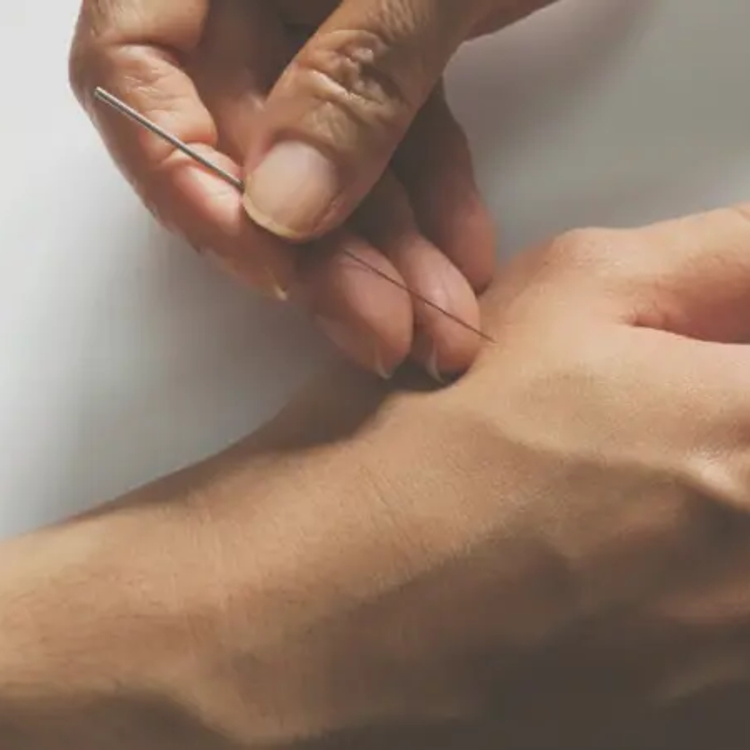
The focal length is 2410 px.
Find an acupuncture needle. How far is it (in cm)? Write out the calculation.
Position in the image: (240, 187)
Endpoints: (94, 90), (494, 340)
Size in the image = √((494 - 94)² + (340 - 90)²) = 472 px
Real size ≈ 7.6 cm
Depth = focal length × real size / size in the image = 2410 × 7.6 / 472 = 38.8 cm
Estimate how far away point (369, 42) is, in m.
0.382
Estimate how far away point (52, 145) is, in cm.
45.1
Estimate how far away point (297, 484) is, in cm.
40.7
